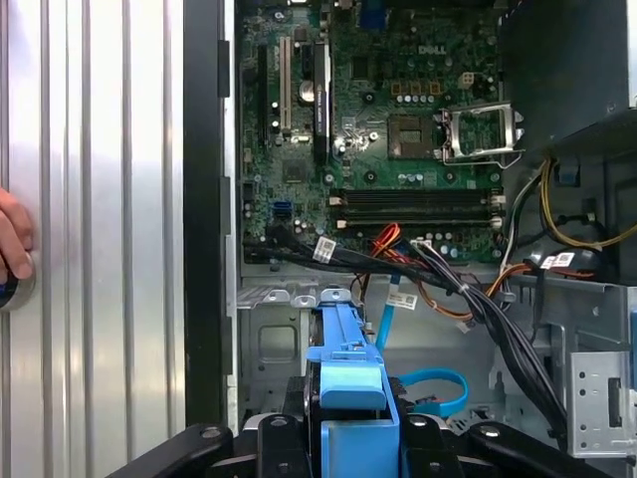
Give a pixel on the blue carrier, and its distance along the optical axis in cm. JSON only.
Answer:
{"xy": [348, 372], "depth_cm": 11.6}

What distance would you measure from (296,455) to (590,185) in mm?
415

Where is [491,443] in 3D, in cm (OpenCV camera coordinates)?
(4.6, 5.3, 10.4)

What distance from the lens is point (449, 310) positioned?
15.07 inches

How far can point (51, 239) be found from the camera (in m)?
0.382

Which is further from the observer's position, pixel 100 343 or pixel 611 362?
pixel 100 343

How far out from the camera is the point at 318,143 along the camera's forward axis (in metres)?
0.305

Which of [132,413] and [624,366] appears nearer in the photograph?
[624,366]

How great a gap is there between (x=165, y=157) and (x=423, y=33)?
27.7 centimetres

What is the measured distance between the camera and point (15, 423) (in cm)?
37.9

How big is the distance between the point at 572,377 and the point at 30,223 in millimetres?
464

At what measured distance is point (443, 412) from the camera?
7.98 inches

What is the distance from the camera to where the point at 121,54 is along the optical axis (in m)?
0.387

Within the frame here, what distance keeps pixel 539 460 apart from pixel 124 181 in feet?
1.293

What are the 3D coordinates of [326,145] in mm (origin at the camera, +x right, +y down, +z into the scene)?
(8, -75, 304)

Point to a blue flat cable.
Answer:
(460, 393)

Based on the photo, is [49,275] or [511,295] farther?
[49,275]

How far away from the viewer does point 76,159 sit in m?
0.383

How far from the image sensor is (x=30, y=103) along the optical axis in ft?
1.259
